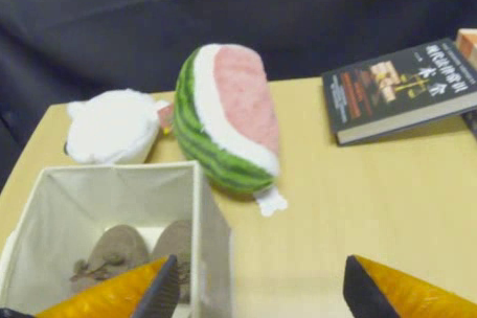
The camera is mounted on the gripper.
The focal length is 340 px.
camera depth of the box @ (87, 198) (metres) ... 0.372
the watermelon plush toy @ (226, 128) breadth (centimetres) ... 14.4
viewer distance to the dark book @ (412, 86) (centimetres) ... 52.3
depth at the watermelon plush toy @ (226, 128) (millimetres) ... 429
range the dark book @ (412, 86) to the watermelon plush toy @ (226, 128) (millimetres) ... 314
